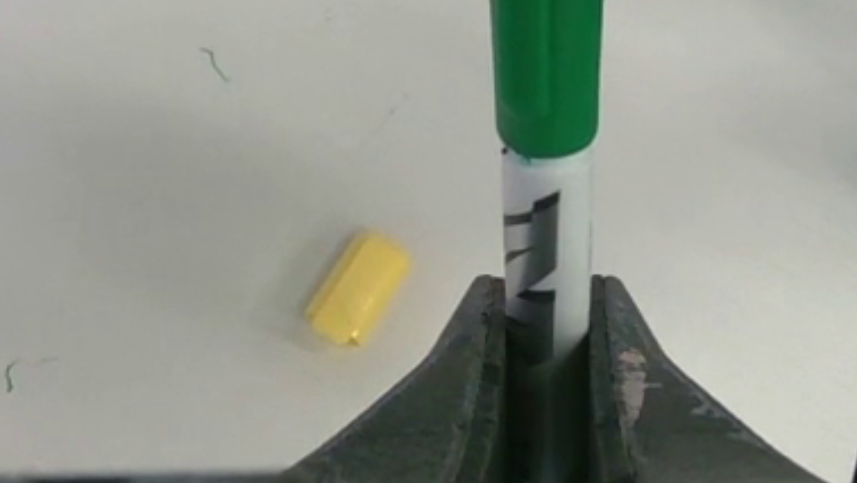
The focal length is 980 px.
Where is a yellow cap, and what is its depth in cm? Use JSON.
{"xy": [354, 284], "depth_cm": 35.7}
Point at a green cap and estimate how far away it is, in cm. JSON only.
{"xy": [545, 30], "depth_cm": 9.4}
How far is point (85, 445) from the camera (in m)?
0.326
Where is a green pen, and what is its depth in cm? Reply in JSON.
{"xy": [540, 246], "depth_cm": 10.9}
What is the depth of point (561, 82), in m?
0.098
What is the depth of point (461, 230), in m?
0.392
